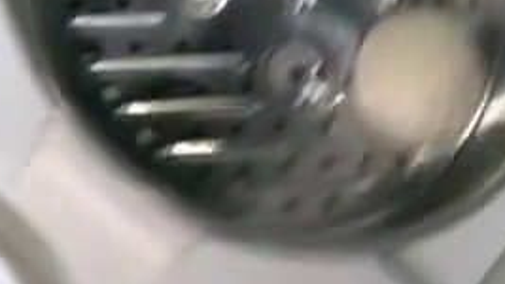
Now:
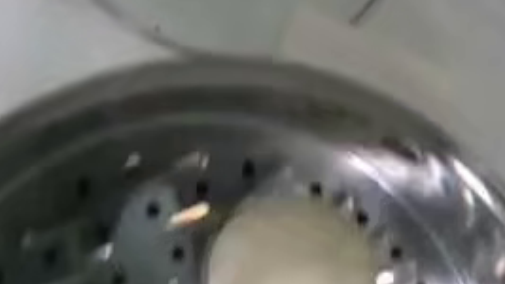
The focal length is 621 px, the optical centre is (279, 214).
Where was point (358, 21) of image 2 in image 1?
out of view
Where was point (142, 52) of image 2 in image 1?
out of view
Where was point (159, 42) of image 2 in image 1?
out of view
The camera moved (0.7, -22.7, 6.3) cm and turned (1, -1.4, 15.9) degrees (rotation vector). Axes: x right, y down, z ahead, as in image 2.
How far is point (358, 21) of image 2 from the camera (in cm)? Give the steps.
Same point in image 1: out of view, so can't triangulate
Estimated depth ≈ 48.2 cm
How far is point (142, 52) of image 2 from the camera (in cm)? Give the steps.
Same point in image 1: out of view, so can't triangulate
Estimated depth ≈ 43.7 cm
